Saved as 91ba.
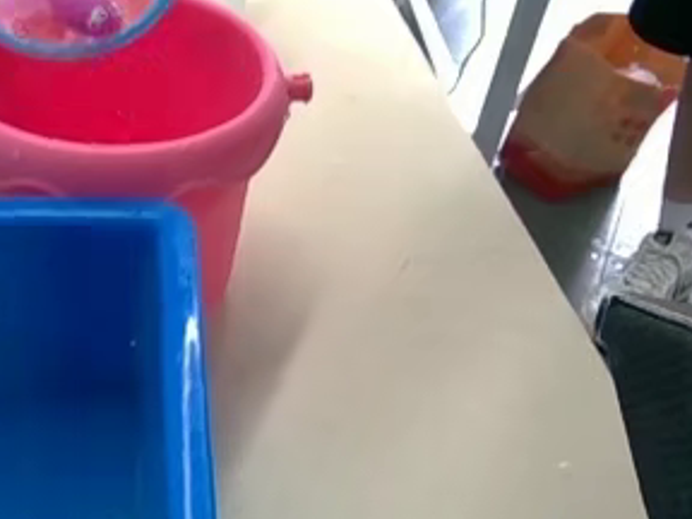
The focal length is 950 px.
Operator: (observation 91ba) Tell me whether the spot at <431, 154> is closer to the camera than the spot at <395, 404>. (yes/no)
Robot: No.
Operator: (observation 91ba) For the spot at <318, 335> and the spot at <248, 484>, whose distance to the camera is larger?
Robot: I think the spot at <318, 335>.
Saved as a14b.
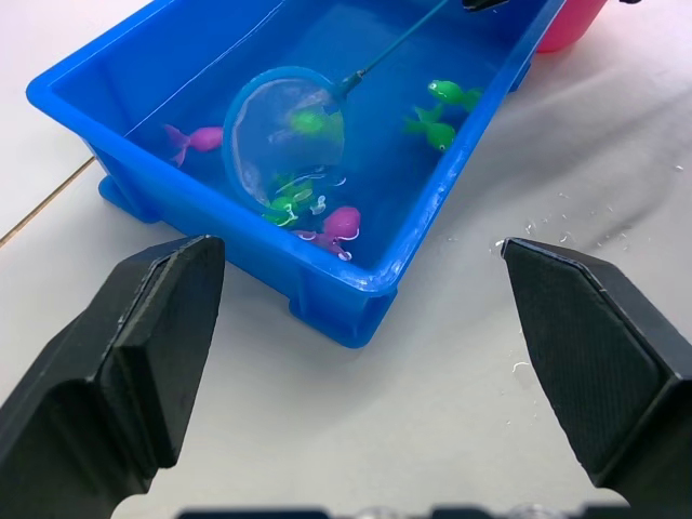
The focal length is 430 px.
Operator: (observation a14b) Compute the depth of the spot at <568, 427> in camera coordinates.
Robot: 0.076 meters, roughly.
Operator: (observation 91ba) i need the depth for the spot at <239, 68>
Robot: Maybe 0.340 meters.
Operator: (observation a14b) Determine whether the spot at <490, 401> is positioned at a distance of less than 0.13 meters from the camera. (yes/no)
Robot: No.
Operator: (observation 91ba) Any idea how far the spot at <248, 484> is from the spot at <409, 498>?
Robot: Roughly 0.053 meters.
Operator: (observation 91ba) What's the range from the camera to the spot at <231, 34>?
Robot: Somewhere near 0.338 meters.
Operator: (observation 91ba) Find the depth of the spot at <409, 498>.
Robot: Looks like 0.306 meters.
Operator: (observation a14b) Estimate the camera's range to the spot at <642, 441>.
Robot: The camera is 0.060 meters from the spot at <642, 441>.
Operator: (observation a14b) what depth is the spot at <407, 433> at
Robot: Close to 0.195 meters.
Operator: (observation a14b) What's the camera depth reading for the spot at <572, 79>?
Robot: 0.324 meters or so.
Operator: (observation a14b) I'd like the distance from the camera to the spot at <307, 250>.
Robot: Maybe 0.160 meters.
